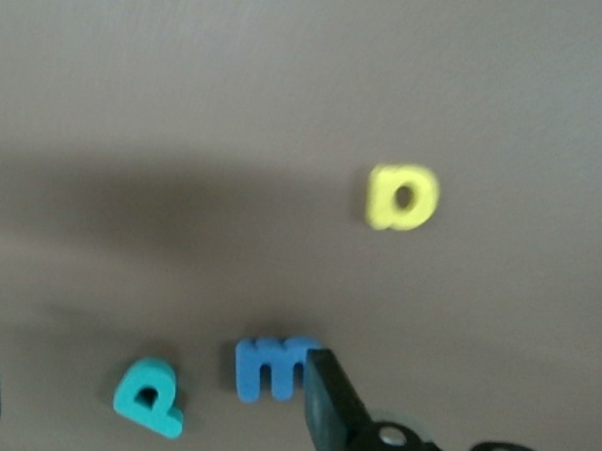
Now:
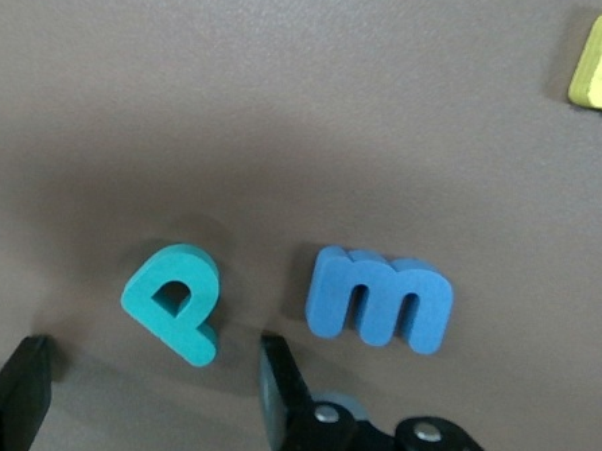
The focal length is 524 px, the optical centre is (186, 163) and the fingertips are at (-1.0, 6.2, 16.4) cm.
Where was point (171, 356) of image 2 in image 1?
[153, 435]
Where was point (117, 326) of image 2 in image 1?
[113, 424]
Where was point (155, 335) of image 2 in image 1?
[140, 424]
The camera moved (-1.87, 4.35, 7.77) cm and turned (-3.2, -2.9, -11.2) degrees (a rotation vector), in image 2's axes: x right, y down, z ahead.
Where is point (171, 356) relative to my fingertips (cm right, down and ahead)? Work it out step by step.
Same point in image 1: (153, 435)
Lens distortion: small
With the camera's turn undone = (153, 435) rotated by (3.2, 2.9, 11.2) degrees = (132, 389)
Disparity in x = 132 - 171 = -39 px
Pixels from centre = 132 - 186 = -54 px
Depth = (focal length · move right - pixels from centre · move ahead) / disparity = (524 · (-1.87) - (-54) · 7.77) / (-39) = (-979.88 - (-419.58)) / (-39) = -560.3 / (-39) = 14.4 cm
Right of the camera = (x - centre x) · depth / focal length = (171 - 186) · 14.4 / 524 = -0.4 cm
Down from the camera = (y - centre y) · depth / focal length = (356 - 163) · 14.4 / 524 = 5.3 cm
Offset = (right, down, depth) - fingertips = (-0.4, 5.3, 14.4) - (-1.0, 6.2, 16.4) = (0.6, -0.9, -2.0) cm
Would closing now pinch that exact spot? maybe
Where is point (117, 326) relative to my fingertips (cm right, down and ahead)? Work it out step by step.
Same point in image 1: (113, 424)
Lens distortion: small
With the camera's turn undone = (113, 424) rotated by (3.2, 2.9, 11.2) degrees = (96, 371)
Disparity in y = 371 - 326 = 45 px
Pixels from centre = 371 - 163 = 208 px
Depth = (focal length · move down - pixels from centre · move ahead) / disparity = (524 · 4.35 - 208 · 7.77) / 45 = (2279.4 - 1616.16) / 45 = 663.24 / 45 = 14.7 cm
Right of the camera = (x - centre x) · depth / focal length = (117 - 186) · 14.7 / 524 = -1.9 cm
Down from the camera = (y - centre y) · depth / focal length = (326 - 163) · 14.7 / 524 = 4.6 cm
Offset = (right, down, depth) - fingertips = (-1.9, 4.6, 14.7) - (-1.0, 6.2, 16.4) = (-0.9, -1.6, -1.7) cm
Would closing now pinch that exact spot? maybe
